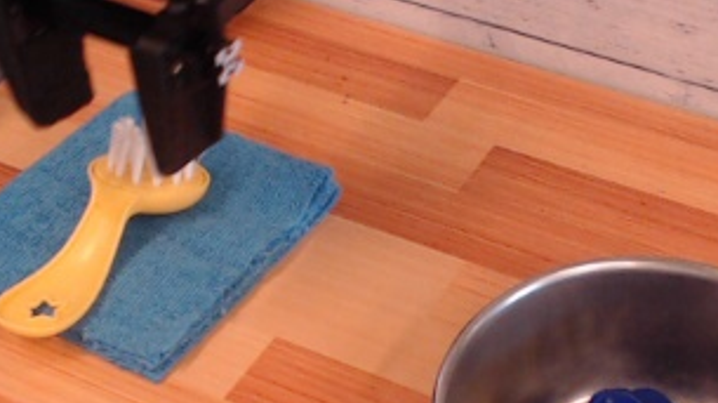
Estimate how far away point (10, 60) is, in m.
0.45
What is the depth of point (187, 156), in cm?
44.6
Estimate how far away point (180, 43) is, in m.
0.41
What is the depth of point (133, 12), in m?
0.43
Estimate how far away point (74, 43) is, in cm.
47.0
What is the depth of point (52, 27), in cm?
46.2
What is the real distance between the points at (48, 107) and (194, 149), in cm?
5.9
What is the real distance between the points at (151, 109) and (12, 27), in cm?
5.9
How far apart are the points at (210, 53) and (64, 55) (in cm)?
8.3
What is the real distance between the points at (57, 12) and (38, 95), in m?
0.04
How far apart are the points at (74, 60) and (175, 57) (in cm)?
7.7
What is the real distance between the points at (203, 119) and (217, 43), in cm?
3.9
